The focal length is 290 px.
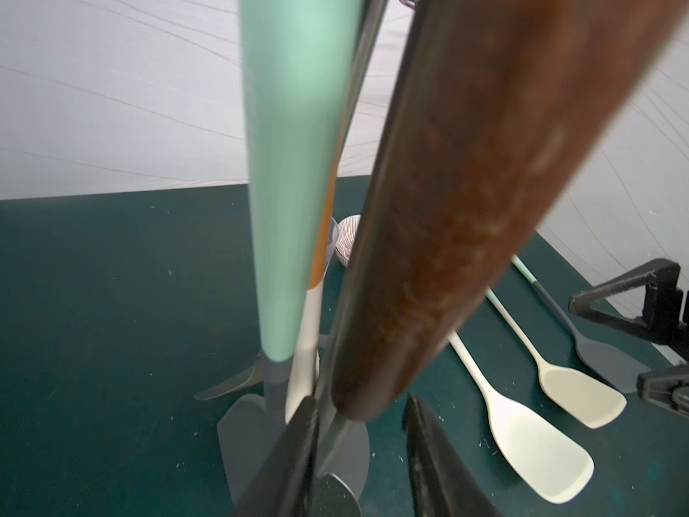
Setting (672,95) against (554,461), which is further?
(672,95)

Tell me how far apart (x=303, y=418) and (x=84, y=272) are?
0.477 meters

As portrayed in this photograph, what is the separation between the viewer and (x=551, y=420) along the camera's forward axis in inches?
15.33

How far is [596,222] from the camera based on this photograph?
0.596 m

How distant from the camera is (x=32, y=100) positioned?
1.244 ft

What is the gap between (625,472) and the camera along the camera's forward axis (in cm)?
36.1

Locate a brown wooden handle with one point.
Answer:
(469, 202)

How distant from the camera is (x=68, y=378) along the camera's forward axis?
338 millimetres

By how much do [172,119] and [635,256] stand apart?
891 millimetres

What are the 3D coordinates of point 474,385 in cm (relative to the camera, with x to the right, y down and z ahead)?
(18.5, 16.8, 40.4)

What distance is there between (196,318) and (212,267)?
82 millimetres

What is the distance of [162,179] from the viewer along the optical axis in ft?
1.753

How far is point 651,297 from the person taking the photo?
216 millimetres

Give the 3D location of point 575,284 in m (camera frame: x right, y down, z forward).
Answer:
(0.483, 0.051, 0.574)

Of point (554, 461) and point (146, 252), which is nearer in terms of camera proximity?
point (554, 461)

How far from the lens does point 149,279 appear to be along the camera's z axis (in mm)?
426

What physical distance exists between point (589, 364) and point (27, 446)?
2.294 ft

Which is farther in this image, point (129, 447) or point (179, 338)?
point (179, 338)
